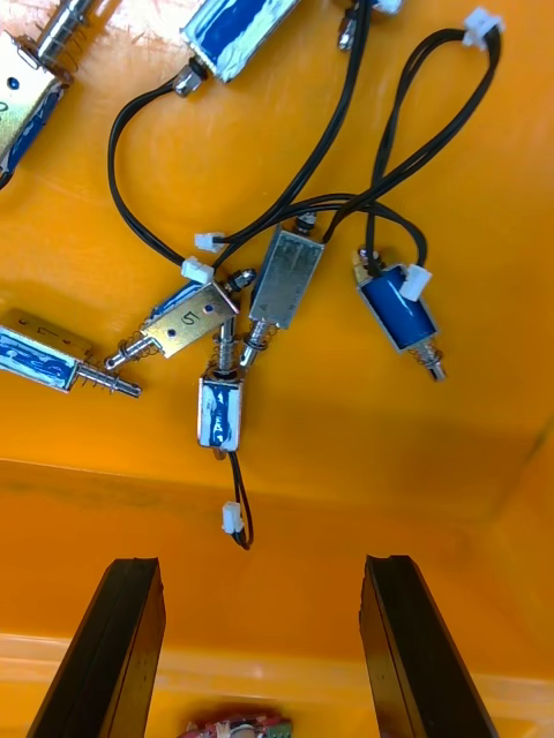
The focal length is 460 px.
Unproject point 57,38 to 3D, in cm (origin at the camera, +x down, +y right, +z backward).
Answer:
(-7.5, -4.9, -10.6)

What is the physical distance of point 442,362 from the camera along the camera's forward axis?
0.547ft

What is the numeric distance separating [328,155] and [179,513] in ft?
0.482

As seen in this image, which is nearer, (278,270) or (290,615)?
(278,270)

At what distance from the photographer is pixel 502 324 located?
0.159 metres

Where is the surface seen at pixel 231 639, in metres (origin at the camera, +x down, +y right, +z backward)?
(0.095, -0.012, -0.151)

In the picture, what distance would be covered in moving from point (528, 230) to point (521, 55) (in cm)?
4.8

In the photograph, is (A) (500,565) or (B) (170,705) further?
(B) (170,705)

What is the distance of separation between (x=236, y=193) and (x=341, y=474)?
12.4cm

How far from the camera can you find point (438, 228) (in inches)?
5.55

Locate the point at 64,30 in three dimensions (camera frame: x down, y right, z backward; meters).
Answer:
(-0.077, -0.047, -0.105)

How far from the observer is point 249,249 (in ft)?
0.470

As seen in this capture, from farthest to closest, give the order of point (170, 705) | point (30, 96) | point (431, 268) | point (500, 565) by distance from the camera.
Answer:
point (170, 705), point (500, 565), point (431, 268), point (30, 96)

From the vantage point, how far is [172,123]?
125mm

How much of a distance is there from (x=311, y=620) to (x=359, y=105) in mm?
168

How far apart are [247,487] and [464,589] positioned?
0.098m

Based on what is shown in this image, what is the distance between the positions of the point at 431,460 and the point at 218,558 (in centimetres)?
9.6

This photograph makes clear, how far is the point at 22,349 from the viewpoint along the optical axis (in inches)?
5.81

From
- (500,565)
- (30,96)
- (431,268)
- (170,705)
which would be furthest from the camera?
(170,705)

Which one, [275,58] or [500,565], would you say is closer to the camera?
[275,58]

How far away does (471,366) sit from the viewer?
0.551ft

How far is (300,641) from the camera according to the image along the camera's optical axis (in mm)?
155

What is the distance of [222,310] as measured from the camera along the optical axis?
0.456ft
